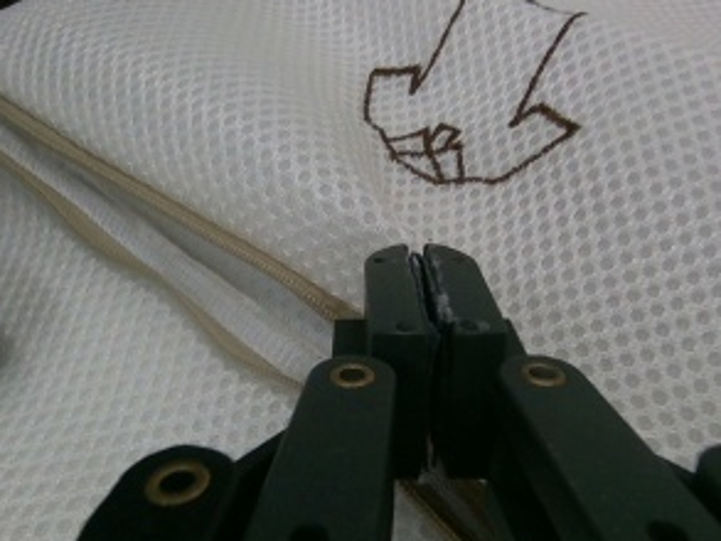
Operator: From this vantage point, how far off is point (510, 451)?
Robot: 6.9 centimeters.
Operator: What is the distance between point (426, 416) and point (15, 40), measured point to point?
Robot: 16.8 centimeters.
Operator: Could you figure out which of point (426, 416) and point (13, 232) is farther away?
Robot: Point (13, 232).
Operator: closest to cam between point (72, 89) and point (173, 323)?
Robot: Point (173, 323).
Operator: Estimate the real-world distance between point (72, 89) and point (510, 451).
Robot: 14.6 centimeters.
Operator: Is point (15, 40) located more distant from the camera compared to point (537, 315)? Write 1 for yes and 0 for no.
Robot: 1
